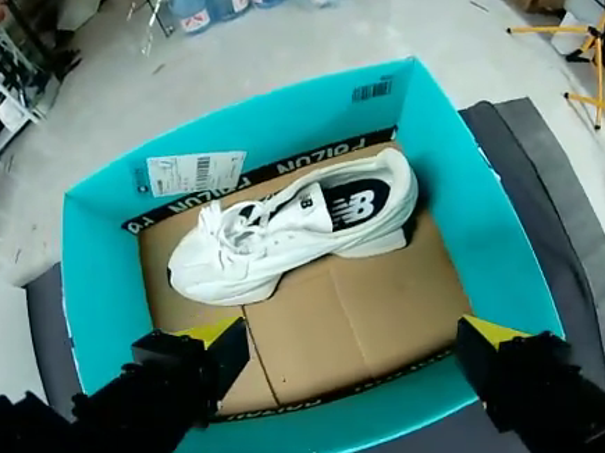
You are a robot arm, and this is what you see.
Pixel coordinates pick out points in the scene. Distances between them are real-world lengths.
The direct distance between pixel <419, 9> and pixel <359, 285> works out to 83.9 inches.
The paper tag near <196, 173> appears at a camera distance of 12.2 inches.
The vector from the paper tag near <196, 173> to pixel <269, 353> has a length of 8.6 inches.
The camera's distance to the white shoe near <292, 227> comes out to 9.9 inches.
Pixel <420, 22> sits 57.8 inches from the camera.
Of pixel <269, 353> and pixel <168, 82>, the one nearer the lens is pixel <269, 353>.
